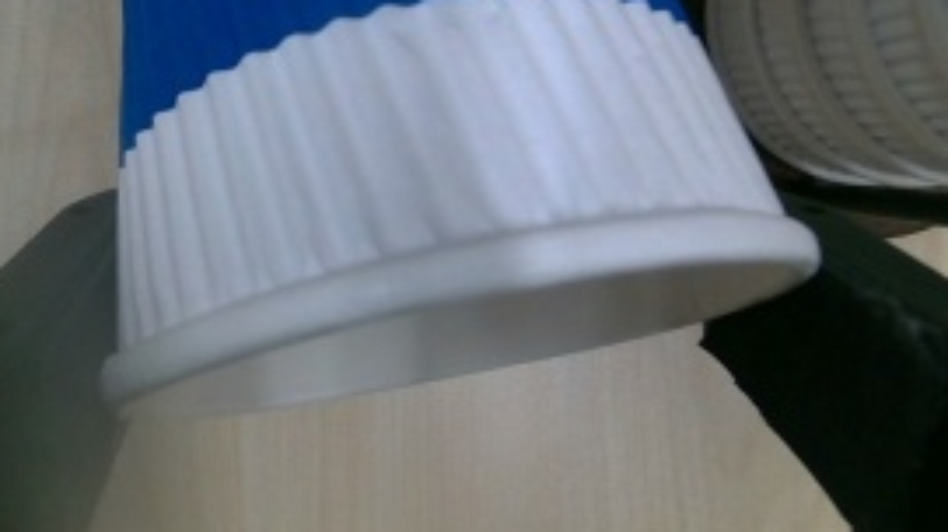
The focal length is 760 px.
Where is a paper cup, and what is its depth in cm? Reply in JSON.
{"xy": [446, 190], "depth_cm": 5.1}
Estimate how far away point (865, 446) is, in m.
0.070
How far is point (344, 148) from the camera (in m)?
0.053
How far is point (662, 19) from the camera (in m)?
0.062
